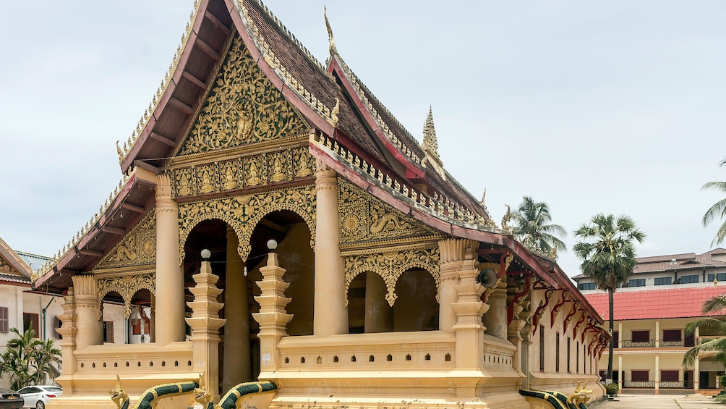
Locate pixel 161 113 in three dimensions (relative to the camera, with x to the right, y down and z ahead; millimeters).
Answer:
(-3765, -1703, 13266)

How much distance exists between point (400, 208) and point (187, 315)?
10.2m

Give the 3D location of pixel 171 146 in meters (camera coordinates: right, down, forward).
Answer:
(-3.75, -1.13, 13.86)

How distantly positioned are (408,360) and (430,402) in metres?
0.78

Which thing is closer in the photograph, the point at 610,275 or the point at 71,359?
the point at 71,359

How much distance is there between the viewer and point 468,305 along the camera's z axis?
1063cm

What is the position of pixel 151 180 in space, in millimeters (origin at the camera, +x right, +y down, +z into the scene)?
(-4093, -462, 13734)

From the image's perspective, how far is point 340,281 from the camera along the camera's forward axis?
12.0 meters

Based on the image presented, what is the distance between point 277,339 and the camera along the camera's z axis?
1223cm

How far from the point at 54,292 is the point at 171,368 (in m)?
3.70

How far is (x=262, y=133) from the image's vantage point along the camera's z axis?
13.0m

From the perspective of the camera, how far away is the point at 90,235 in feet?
45.4

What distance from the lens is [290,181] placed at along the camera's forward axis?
12.7 metres

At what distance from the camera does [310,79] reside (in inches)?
580

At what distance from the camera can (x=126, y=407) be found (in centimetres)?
1105

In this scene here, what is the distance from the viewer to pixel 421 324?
1499cm

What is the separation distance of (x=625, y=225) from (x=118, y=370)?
36.3 metres

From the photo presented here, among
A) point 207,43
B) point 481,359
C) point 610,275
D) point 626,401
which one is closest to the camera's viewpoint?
point 481,359

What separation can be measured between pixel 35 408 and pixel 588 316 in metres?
20.3

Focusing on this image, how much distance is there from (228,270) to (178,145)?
136 inches

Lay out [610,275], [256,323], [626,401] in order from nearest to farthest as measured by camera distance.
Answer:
[256,323], [626,401], [610,275]

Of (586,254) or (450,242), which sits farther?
(586,254)
